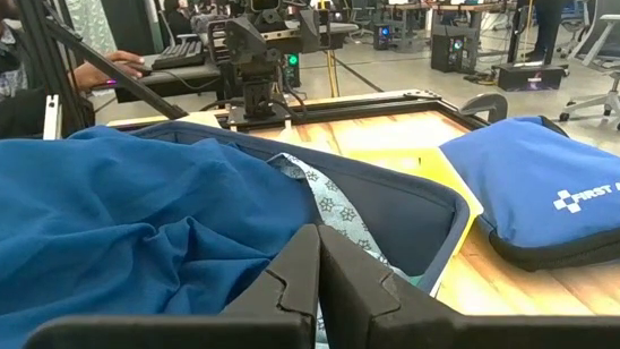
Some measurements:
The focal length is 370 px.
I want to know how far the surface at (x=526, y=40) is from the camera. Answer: 395.2 centimeters
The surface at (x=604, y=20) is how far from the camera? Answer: 277.9 centimeters
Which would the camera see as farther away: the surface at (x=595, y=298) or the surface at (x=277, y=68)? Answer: the surface at (x=277, y=68)
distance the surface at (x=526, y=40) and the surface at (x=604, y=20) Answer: 121.5 centimeters
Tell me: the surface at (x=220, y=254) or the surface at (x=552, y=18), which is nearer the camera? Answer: the surface at (x=220, y=254)
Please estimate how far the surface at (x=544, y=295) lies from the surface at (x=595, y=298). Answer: 3.6 centimeters
